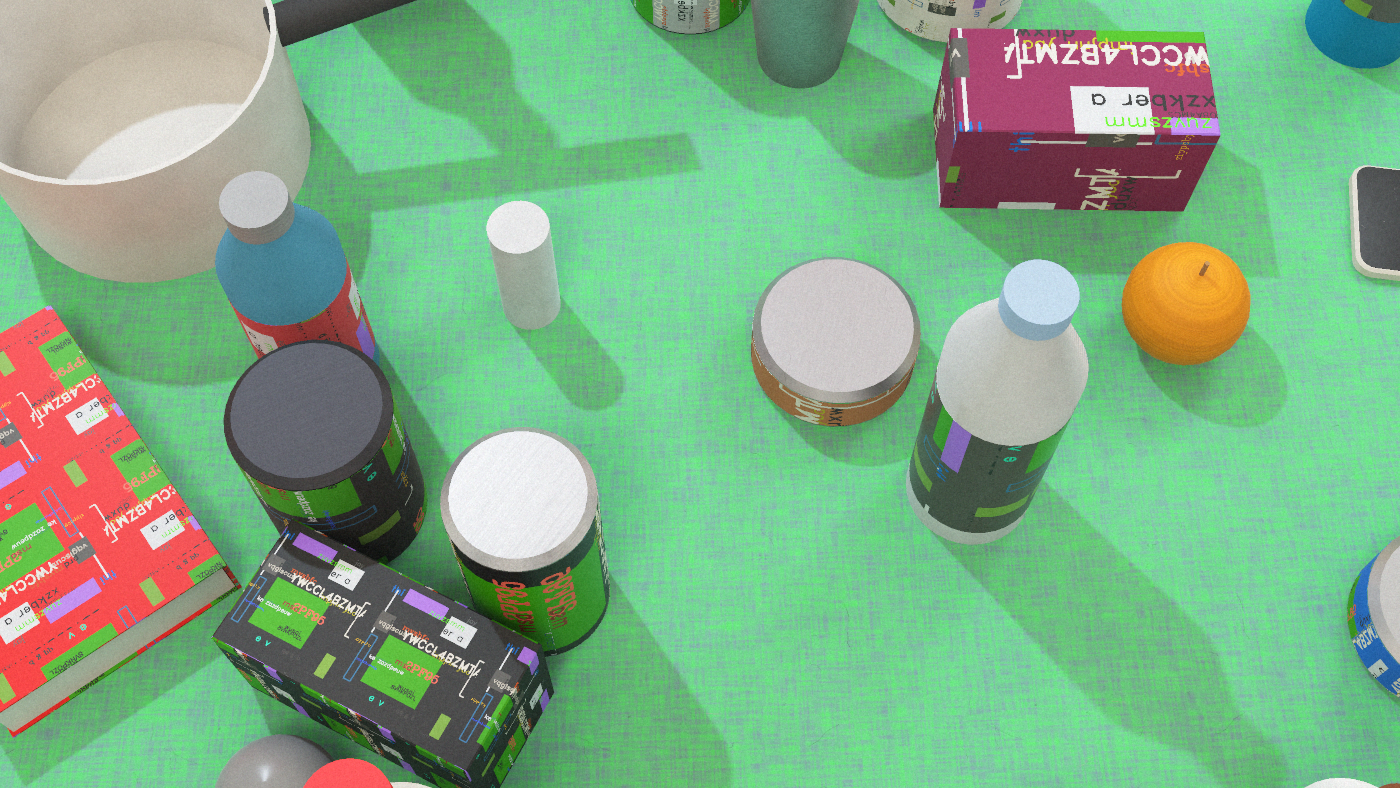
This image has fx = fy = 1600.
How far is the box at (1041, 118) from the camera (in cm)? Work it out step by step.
Real span: about 14.7 cm
Opposite edges: (934, 117), (1218, 122)
Span in the image = sqrt((1218 - 934)^2 + (122 - 117)^2) = 284 px
Depth = focal length * real span / span in the image = 1600 * 14.7 / 284 = 82.8 cm
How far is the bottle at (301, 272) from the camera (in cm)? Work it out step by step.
Real span: about 5.6 cm
Opposite edges: (228, 299), (345, 257)
Span in the image = sqrt((345 - 228)^2 + (299 - 257)^2) = 124 px
Depth = focal length * real span / span in the image = 1600 * 5.6 / 124 = 72.3 cm
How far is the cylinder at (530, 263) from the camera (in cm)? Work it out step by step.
Real span: about 3.0 cm
Opposite edges: (495, 270), (554, 259)
Span in the image = sqrt((554 - 495)^2 + (270 - 259)^2) = 60 px
Depth = focal length * real span / span in the image = 1600 * 3.0 / 60 = 80.0 cm
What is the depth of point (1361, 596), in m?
0.753
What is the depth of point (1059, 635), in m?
0.769
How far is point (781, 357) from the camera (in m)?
0.797
